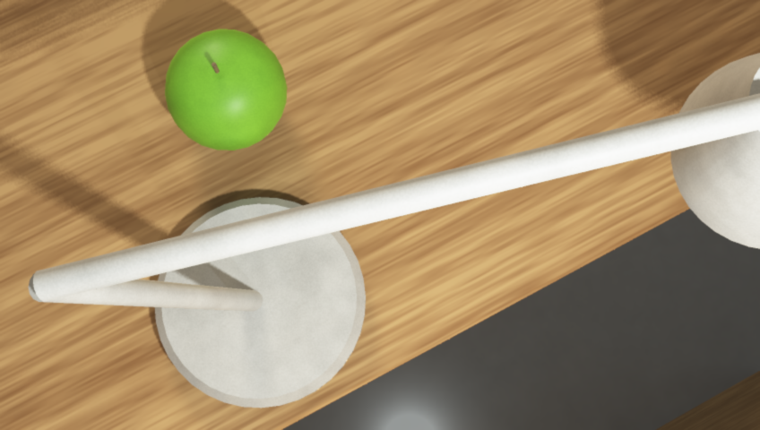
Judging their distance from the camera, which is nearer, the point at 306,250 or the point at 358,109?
the point at 306,250

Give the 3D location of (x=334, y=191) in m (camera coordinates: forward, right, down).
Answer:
(0.539, -0.027, -0.014)

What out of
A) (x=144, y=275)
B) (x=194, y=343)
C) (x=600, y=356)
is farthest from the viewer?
(x=600, y=356)

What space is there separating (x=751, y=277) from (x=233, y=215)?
1.140 meters

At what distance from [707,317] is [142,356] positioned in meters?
1.113

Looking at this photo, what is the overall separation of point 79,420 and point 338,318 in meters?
0.160

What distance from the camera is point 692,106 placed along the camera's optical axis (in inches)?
14.90

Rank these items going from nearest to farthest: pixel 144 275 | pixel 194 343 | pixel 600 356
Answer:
pixel 144 275 → pixel 194 343 → pixel 600 356

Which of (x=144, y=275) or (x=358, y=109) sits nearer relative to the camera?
(x=144, y=275)

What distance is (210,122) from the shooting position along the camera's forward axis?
0.491 m

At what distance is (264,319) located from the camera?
506 mm

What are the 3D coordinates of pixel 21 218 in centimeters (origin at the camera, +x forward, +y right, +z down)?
(53.5, -21.3, 0.2)

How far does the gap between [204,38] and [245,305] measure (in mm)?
150

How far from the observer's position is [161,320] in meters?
0.506

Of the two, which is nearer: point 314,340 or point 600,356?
point 314,340

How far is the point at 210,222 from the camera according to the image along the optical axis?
51.7cm

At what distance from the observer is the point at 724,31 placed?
56.1 cm

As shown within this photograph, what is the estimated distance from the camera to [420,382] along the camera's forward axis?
1.393 meters

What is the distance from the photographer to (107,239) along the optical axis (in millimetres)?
533

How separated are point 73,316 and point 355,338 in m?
0.166

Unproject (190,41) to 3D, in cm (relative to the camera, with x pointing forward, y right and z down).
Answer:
(50.2, -10.6, -9.7)

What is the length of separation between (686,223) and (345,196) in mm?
1237

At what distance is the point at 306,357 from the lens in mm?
502
